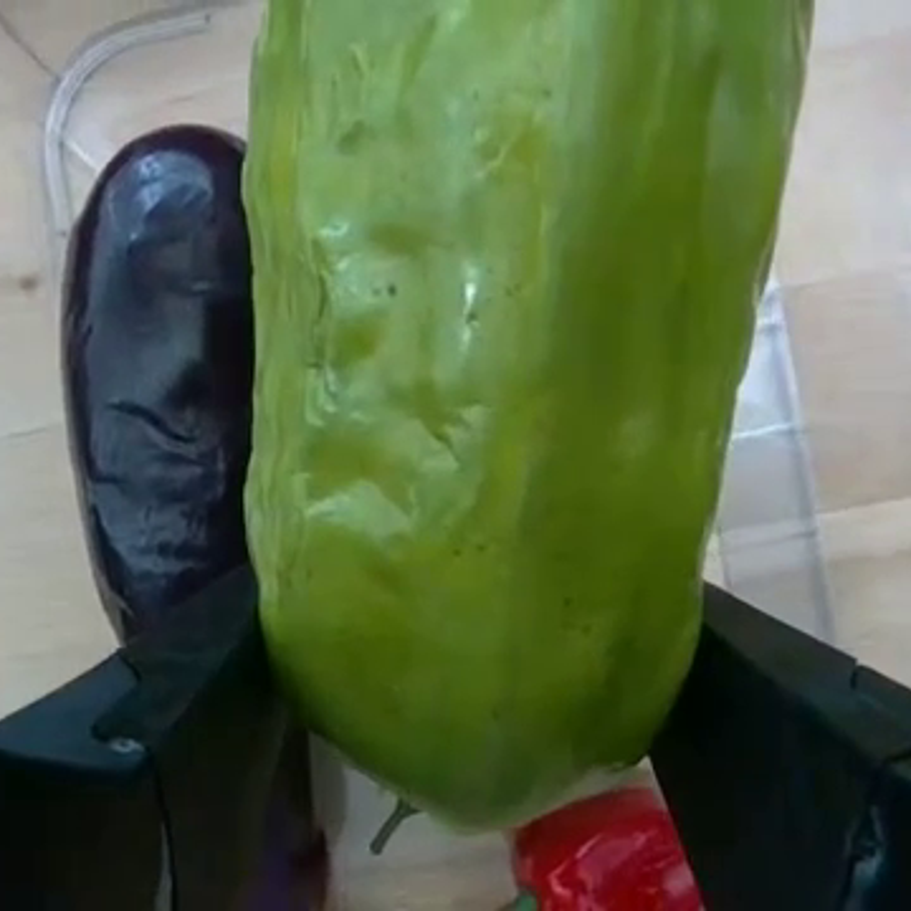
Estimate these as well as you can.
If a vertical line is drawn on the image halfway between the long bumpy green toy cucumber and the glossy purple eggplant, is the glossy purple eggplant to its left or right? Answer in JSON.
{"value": "left"}
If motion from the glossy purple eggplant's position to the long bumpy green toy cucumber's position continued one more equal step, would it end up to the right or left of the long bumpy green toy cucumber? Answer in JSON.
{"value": "right"}
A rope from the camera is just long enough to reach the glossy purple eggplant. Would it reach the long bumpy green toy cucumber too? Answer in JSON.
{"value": "yes"}
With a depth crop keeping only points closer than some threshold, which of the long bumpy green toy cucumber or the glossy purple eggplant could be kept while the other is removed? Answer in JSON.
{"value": "the long bumpy green toy cucumber"}
